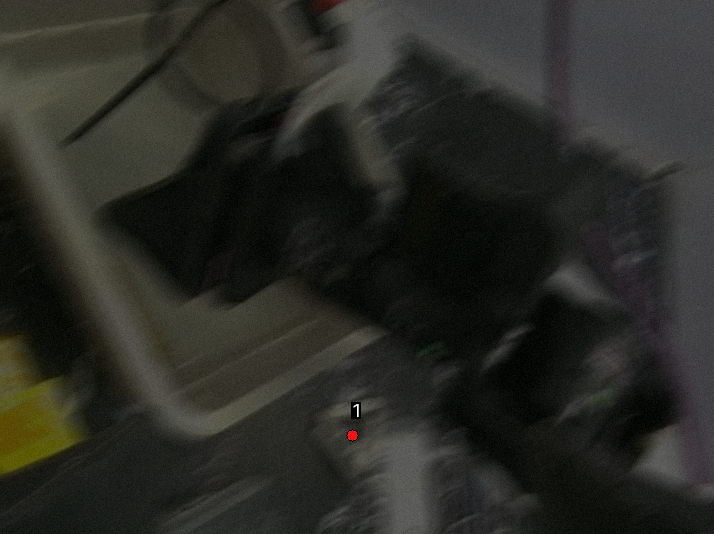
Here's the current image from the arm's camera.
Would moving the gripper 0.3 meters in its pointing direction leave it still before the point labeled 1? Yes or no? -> No.
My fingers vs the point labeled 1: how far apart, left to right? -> 0.005 meters right.
